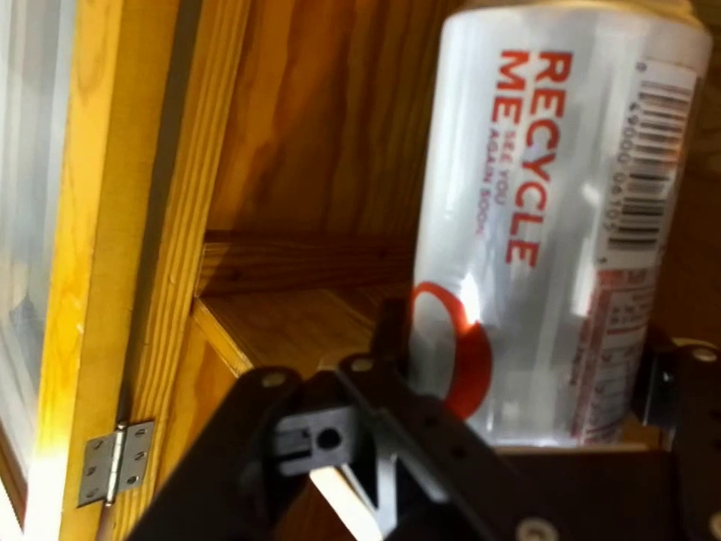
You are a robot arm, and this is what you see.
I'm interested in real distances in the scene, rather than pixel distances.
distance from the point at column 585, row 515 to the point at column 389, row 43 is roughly 0.380 m
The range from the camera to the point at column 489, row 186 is 0.115 m.
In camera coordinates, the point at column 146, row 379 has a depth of 0.384 m.
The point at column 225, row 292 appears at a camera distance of 0.388 m.
